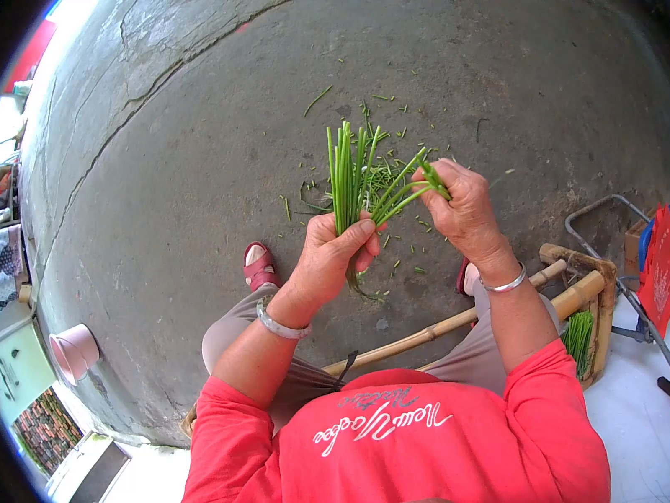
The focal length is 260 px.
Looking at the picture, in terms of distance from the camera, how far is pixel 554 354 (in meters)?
0.207

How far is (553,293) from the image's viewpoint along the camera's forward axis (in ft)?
2.219

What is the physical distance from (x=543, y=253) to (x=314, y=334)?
0.807 m

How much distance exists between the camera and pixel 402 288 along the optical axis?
2.446ft

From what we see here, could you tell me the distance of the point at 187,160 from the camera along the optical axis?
0.735m

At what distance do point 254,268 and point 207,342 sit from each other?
0.388m

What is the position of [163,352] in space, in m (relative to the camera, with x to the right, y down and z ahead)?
(-0.781, 0.435, 0.904)

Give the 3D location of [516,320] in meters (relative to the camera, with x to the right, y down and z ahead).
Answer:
(0.209, 0.080, 0.239)

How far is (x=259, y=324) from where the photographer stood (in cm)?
28.6

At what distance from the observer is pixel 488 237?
0.231m

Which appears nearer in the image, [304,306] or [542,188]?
[304,306]

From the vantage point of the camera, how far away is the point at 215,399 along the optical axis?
9.90 inches

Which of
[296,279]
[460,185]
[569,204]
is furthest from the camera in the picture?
[569,204]

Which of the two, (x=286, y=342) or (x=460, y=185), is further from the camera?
(x=286, y=342)

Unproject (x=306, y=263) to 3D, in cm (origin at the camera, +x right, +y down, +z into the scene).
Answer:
(-3.0, 1.2, 27.0)

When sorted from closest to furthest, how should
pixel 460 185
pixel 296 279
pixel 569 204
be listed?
pixel 460 185 < pixel 296 279 < pixel 569 204

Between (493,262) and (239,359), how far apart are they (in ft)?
0.994

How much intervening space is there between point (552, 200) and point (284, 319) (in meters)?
0.899

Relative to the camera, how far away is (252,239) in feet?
2.473

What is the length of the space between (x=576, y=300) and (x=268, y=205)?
86.0 centimetres

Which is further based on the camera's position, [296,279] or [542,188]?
[542,188]

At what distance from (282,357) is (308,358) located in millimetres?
568

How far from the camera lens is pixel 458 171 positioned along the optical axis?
23.1 centimetres
